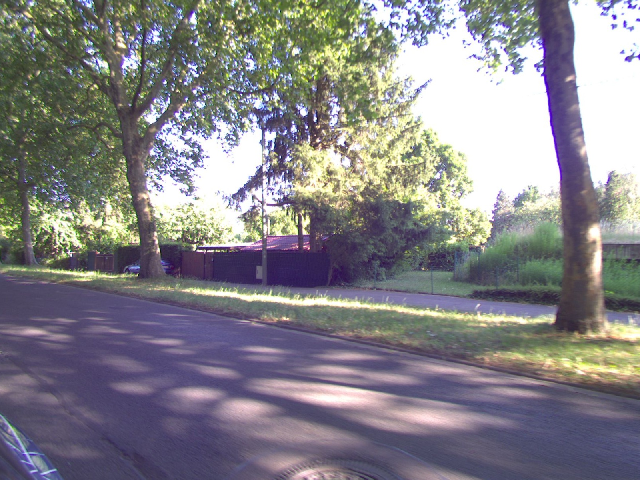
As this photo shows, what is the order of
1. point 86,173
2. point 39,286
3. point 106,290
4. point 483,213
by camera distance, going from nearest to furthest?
point 106,290 < point 39,286 < point 86,173 < point 483,213

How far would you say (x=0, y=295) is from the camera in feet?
42.8

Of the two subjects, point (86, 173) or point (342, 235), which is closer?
point (342, 235)

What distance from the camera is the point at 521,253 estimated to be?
18409mm

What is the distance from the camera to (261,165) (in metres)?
21.7

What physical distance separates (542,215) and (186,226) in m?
64.5

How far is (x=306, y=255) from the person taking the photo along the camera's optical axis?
23.4m

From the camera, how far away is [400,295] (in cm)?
1518

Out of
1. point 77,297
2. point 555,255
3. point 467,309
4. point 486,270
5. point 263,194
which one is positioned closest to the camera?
point 467,309

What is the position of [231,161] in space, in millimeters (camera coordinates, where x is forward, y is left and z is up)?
(20187, 4457, 3861)

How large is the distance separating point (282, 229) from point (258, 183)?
4120 centimetres

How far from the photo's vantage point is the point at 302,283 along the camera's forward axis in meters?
19.3

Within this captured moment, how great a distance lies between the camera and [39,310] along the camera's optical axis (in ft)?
32.1

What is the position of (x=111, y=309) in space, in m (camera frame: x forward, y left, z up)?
(9.82, 5.04, -1.63)

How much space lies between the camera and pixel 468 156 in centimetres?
3791

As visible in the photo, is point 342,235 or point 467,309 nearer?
point 467,309

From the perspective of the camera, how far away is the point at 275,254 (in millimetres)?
24627

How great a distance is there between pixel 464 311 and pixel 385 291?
6.63 metres

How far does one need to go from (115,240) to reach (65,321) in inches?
1426

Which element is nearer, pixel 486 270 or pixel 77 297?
pixel 77 297

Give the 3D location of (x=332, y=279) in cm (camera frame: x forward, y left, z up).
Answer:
(1818, -56, -174)

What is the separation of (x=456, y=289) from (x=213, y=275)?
14.4 metres

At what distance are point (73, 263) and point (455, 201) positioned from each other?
3759cm
